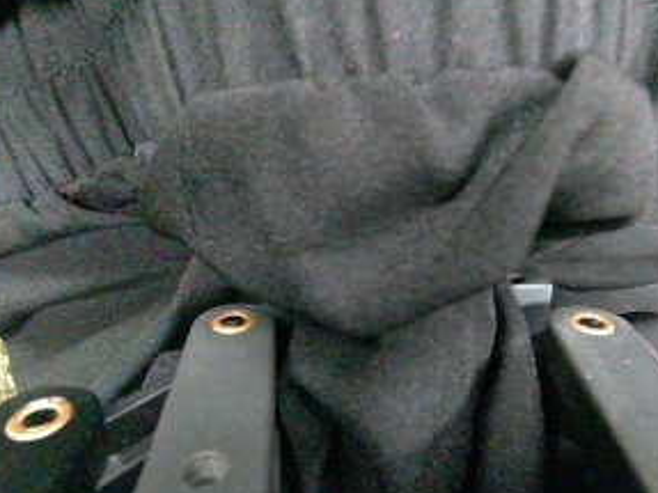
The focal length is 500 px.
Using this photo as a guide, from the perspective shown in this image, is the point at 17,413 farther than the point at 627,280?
No

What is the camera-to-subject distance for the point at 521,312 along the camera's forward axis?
7.9cm

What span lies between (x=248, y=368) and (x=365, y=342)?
0.060 ft

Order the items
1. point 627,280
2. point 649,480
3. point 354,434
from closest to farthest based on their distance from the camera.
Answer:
point 649,480, point 354,434, point 627,280

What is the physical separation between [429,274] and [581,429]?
0.028 metres

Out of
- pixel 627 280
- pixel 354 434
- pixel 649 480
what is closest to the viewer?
pixel 649 480

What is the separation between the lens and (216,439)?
0.055 meters

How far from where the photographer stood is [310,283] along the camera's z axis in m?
0.077

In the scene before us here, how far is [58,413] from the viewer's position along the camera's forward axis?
6.2cm

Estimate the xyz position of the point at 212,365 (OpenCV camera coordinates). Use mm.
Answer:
(-16, 16, 68)

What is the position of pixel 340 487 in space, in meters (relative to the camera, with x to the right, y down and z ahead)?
(0.002, 0.034, 0.069)

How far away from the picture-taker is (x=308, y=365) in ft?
0.241

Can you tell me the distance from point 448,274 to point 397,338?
0.012 meters

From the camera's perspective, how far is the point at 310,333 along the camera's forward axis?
0.077 meters

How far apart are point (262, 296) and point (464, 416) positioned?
3.6cm

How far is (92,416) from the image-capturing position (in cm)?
6.2

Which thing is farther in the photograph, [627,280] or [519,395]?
[627,280]

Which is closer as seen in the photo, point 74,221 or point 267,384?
point 267,384

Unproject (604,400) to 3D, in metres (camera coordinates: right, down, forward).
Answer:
(0.033, 0.018, 0.057)

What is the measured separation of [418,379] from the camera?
0.229ft

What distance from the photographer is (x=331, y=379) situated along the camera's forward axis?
72 millimetres
